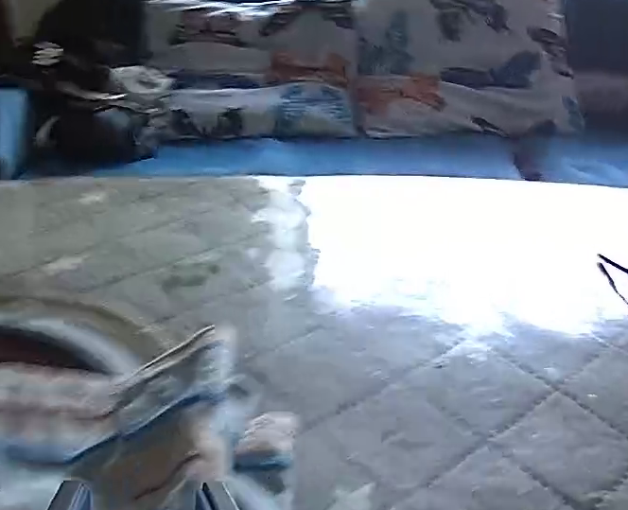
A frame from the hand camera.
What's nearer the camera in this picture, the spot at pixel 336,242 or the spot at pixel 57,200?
When the spot at pixel 336,242 and the spot at pixel 57,200 are compared by distance to the camera, the closer is the spot at pixel 336,242.
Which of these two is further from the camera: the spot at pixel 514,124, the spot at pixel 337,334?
For the spot at pixel 514,124 versus the spot at pixel 337,334, the deeper object is the spot at pixel 514,124.
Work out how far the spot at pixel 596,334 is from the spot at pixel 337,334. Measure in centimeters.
Going straight from the spot at pixel 596,334 to the spot at pixel 337,334 covers 13.9 cm.
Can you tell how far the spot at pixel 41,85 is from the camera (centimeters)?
In camera coordinates, the spot at pixel 41,85 has a depth of 154.5 cm.
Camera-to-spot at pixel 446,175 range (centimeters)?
The camera is separated from the spot at pixel 446,175 by 147.7 cm.
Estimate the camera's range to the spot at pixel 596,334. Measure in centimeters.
From the viewpoint of this photo, the spot at pixel 596,334 is 35.0 cm away.
